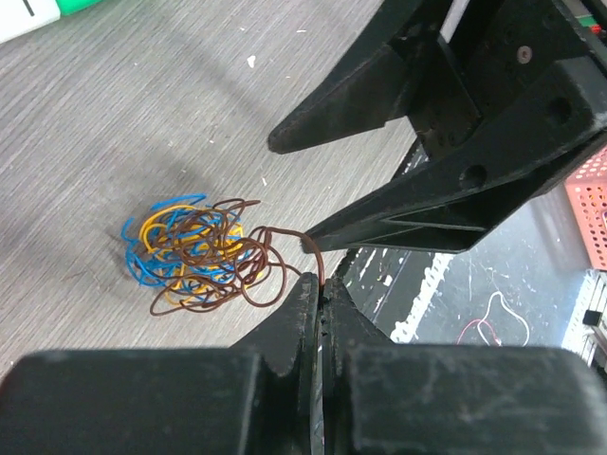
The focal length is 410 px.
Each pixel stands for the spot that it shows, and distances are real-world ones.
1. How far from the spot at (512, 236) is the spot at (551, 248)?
11.7 cm
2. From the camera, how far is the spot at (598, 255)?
69.3 cm
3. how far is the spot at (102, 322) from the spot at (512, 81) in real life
30.0 cm
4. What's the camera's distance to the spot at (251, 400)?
3.5 cm
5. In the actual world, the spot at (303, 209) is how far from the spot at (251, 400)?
36.2 cm
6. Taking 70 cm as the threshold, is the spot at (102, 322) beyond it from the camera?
nope
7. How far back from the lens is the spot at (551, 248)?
64.4 cm
